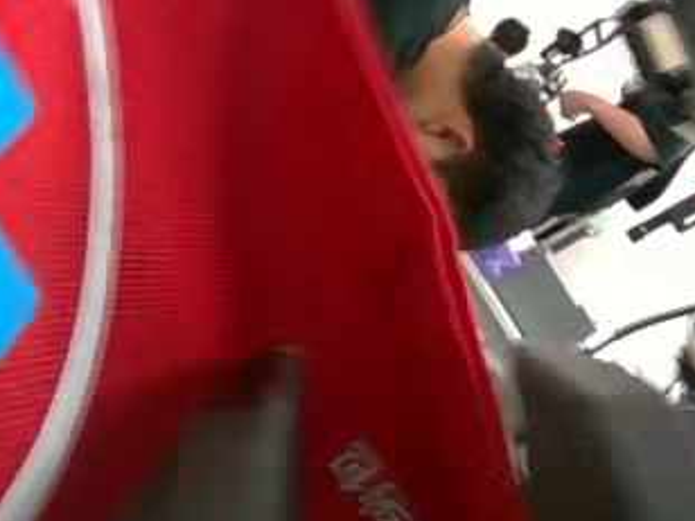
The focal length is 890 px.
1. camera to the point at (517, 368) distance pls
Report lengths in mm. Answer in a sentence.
From the viewpoint of this photo, the point at (517, 368) is 88 mm away.
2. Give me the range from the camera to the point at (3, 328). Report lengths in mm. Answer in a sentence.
From the viewpoint of this photo, the point at (3, 328) is 87 mm away.
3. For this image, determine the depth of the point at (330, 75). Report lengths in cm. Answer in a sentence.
Relative to the camera, the point at (330, 75) sits at a depth of 10.6 cm.
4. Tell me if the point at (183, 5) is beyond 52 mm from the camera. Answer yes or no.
yes
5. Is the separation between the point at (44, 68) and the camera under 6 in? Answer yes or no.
yes
